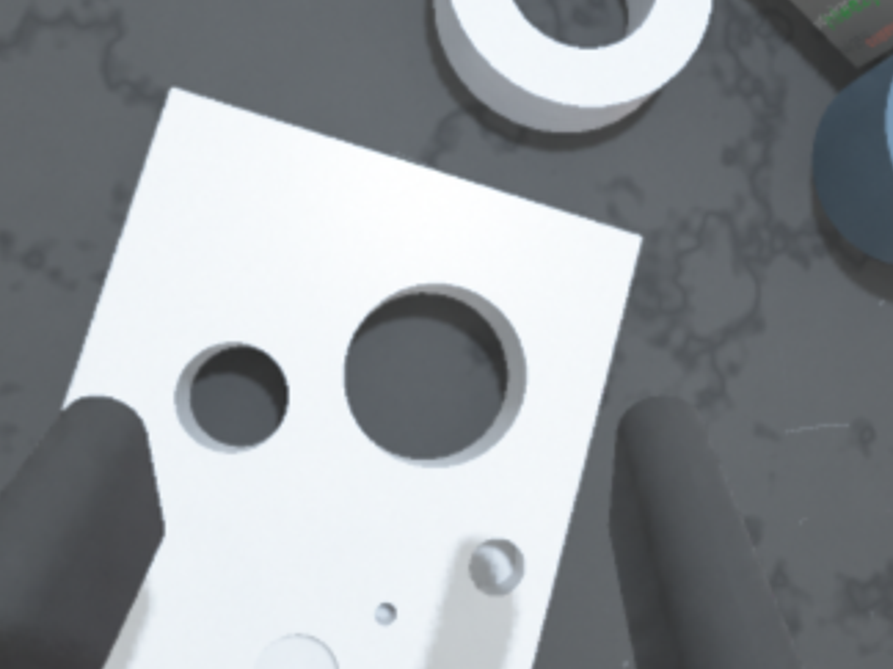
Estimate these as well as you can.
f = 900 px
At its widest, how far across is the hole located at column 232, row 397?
20 millimeters

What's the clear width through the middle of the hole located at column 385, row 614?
4 millimeters

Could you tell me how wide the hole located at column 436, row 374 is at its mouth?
34 millimeters

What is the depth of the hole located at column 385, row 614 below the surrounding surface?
6 millimeters

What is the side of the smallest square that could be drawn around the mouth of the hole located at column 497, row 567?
11 millimeters

